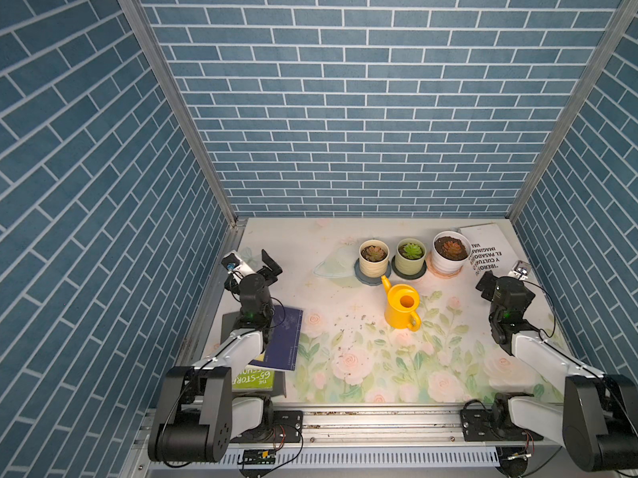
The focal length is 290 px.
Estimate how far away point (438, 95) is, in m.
0.887
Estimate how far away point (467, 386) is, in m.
0.823
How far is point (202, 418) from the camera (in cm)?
41.8
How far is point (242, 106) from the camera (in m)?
0.911
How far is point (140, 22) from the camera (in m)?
0.721
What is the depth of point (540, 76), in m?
0.851
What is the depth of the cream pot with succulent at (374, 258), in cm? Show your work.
Edges: (374, 238), (374, 277)
Real span: about 13.9 cm
Span in pixels = 277 - 238 = 39 px
Depth = focal length * real span / span in pixels = 290 * 13.9 / 39 = 103.4 cm
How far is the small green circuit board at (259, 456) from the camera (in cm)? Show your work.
Edges: (243, 456), (275, 456)
Real span: about 7.9 cm
Span in pixels = 275 - 243 = 32 px
Depth = focal length * real span / span in pixels = 290 * 7.9 / 32 = 71.6 cm
